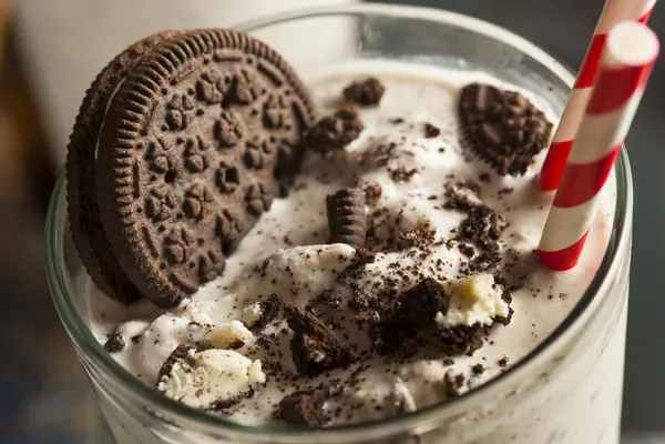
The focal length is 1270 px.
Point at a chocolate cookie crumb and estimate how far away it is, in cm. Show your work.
Pixel: (502, 128)
Endpoints: (461, 91), (534, 155)
Span in the image = √((534 − 461)² + (155 − 91)²) = 97 px
Physical span ≈ 1.7 cm
Depth = focal length × physical span / span in the image = 1270 × 1.7 / 97 = 22.3 cm
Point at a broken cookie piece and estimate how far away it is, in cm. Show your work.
Pixel: (410, 315)
Endpoints: (376, 347), (441, 285)
Span in the image = √((441 − 376)² + (347 − 285)²) = 90 px
Physical span ≈ 1.3 cm
Depth = focal length × physical span / span in the image = 1270 × 1.3 / 90 = 18.3 cm
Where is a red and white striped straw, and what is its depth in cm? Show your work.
Pixel: (597, 141)
Endpoints: (551, 268), (640, 23)
Span in the image = √((640 − 551)² + (268 − 23)²) = 261 px
Physical span ≈ 3.5 cm
Depth = focal length × physical span / span in the image = 1270 × 3.5 / 261 = 17.0 cm
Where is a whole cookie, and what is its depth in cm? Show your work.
Pixel: (196, 157)
Endpoints: (139, 288), (247, 37)
Span in the image = √((247 − 139)² + (288 − 37)²) = 273 px
Physical span ≈ 4.4 cm
Depth = focal length × physical span / span in the image = 1270 × 4.4 / 273 = 20.5 cm
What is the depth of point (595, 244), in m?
0.201
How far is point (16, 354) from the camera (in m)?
0.266
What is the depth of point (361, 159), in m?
0.221
